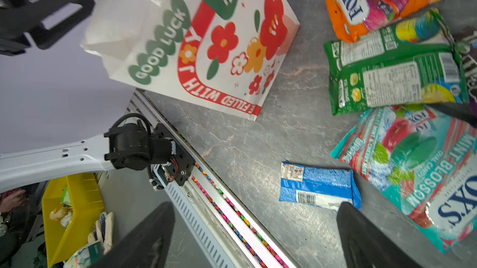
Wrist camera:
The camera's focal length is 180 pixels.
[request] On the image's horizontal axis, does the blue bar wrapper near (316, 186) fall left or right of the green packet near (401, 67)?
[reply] Left.
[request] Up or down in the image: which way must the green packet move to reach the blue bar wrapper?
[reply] Down.
